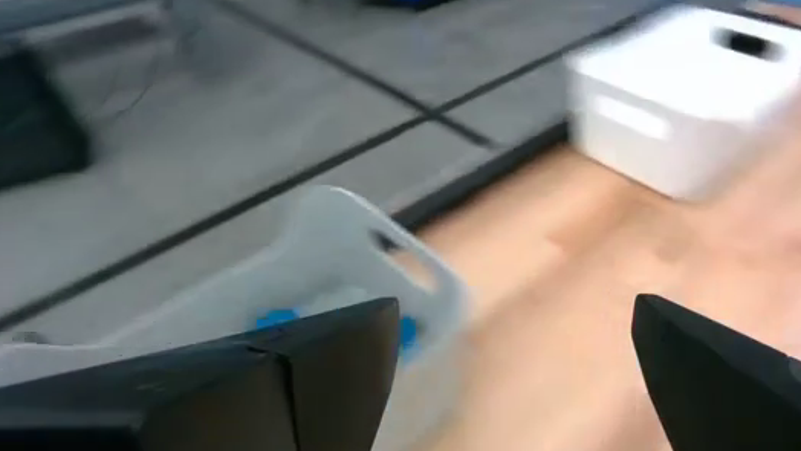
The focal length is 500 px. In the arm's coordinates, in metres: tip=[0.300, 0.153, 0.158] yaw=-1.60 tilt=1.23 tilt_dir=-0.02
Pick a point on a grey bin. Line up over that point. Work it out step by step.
Grey bin: at (306, 283)
Spot straight below the gripper: below the picture
Gap right in the picture ≈ -0.121 m
Gap up in the picture ≈ 0.153 m
Picture right, in the arm's axes = (cos(yaw), sin(yaw)) = (cos(-1.60), sin(-1.60)) = (-0.029, -1.000)
Picture up, in the arm's axes = (-sin(yaw), cos(yaw)) = (1.000, -0.029)
Move = gap right · picture right + gap up · picture up = -0.121 · (-0.029, -1.000) + 0.153 · (1.000, -0.029) = (0.157, 0.117) m
New position = tip + move = (0.300, 0.153) + (0.157, 0.117) = (0.457, 0.270) m
Distance to move = √(0.157² + 0.117²) = 0.196 m
Lined up already (within 0.02 m)? 0.196 ≥ 0.02, so no
